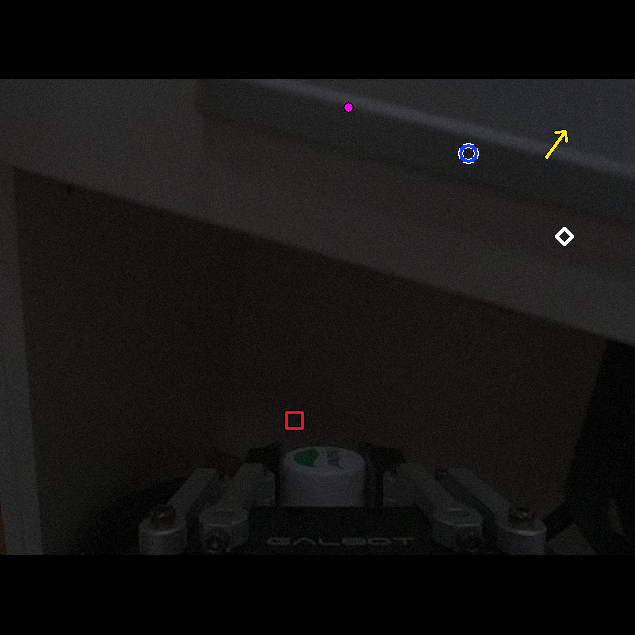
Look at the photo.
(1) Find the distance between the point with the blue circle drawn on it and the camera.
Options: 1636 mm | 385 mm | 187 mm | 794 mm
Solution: 187 mm
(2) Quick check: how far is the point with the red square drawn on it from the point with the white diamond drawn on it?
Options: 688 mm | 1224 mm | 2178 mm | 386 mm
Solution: 688 mm
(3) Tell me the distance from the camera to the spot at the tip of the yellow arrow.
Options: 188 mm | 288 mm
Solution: 188 mm
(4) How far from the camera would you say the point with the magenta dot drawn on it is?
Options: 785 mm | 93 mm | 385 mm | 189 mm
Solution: 189 mm
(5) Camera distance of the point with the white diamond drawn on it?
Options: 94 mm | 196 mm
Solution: 196 mm
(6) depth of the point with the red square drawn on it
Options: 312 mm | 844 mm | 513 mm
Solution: 844 mm
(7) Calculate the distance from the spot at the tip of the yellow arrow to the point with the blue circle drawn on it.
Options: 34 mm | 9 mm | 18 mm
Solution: 34 mm
